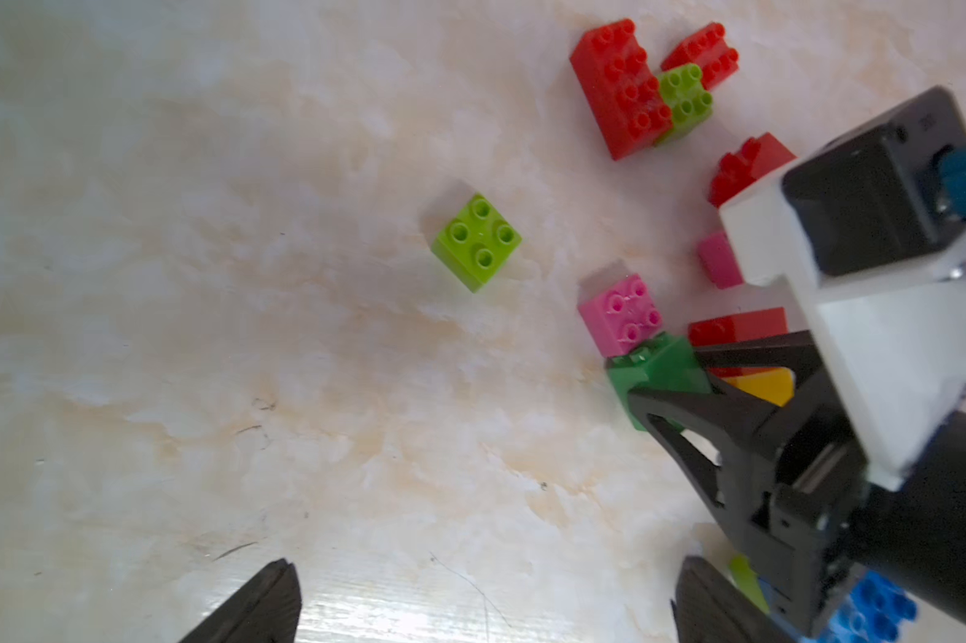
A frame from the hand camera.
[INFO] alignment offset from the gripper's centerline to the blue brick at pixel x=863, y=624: right by 18 cm, down by 10 cm
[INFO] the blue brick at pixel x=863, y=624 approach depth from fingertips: 5 cm
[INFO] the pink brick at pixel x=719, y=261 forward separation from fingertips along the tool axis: 18 cm
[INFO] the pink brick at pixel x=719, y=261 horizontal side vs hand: right
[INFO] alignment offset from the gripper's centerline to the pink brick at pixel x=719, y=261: right by 14 cm, up by 2 cm
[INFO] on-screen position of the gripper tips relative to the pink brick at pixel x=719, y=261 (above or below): below
